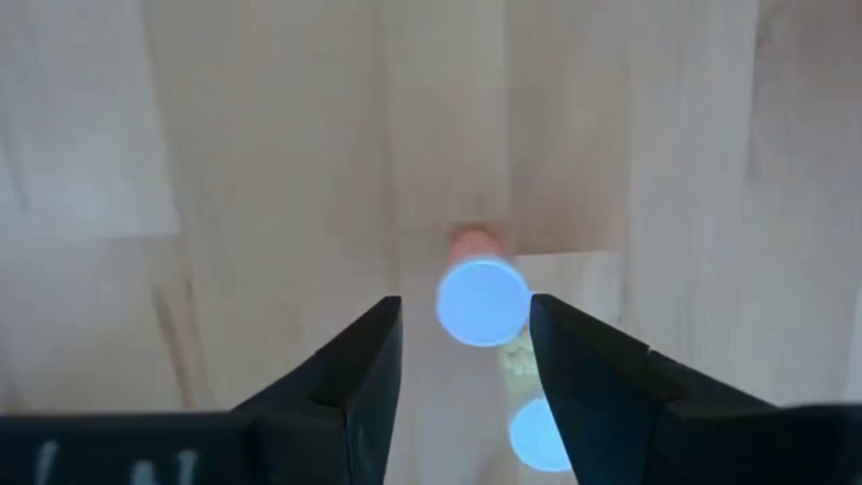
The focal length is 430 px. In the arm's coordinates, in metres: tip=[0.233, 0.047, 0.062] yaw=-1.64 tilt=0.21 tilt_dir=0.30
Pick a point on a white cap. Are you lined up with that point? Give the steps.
White cap: pixel (484, 299)
Where the gripper would land: (471, 311)
Offset right in the image ≈ 0.003 m
Offset up in the image ≈ 0.003 m
Image right, in the arm's axes = (cos(yaw), sin(yaw)) = (cos(-1.64), sin(-1.64)) = (-0.069, -0.998)
Image up, in the arm's axes = (-sin(yaw), cos(yaw)) = (0.998, -0.069)
Move = offset right × image right + offset up × image up = 0.003 × (-0.069, -0.998) + 0.003 × (0.998, -0.069) = (0.003, -0.003) m
Target = tip + move = (0.233, 0.047) + (0.003, -0.003) = (0.236, 0.044) m
Length of the move = √(0.003² + (-0.003)²) = 0.004 m
Lined up (within 0.02 m)? 0.004 < 0.02, so yes
